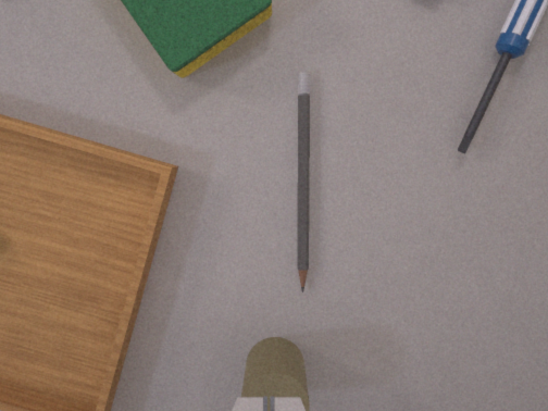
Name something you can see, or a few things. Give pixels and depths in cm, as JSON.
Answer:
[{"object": "tray", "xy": [39, 272], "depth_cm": 30.9}, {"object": "pencil", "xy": [303, 175], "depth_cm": 29.6}, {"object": "screwdriver", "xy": [521, 24], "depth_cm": 27.2}, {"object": "cylinder", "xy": [275, 372], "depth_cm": 26.8}]

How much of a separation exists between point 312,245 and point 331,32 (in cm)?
13.8

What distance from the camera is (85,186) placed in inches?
11.87

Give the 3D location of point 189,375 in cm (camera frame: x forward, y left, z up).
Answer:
(32.0, 5.6, -11.4)

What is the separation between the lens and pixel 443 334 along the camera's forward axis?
315 mm

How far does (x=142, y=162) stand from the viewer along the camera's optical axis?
0.282m

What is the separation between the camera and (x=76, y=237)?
30.6 centimetres

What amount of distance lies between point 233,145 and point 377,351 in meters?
0.168

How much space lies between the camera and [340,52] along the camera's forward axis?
29.2 centimetres

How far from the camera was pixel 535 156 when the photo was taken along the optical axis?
300 mm

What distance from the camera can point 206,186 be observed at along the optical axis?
0.997ft

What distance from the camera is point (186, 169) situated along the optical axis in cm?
30.3

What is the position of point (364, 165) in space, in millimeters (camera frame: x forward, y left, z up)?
(302, -59, 26)

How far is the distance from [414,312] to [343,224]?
7.6 cm

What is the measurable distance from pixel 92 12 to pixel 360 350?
11.02 inches
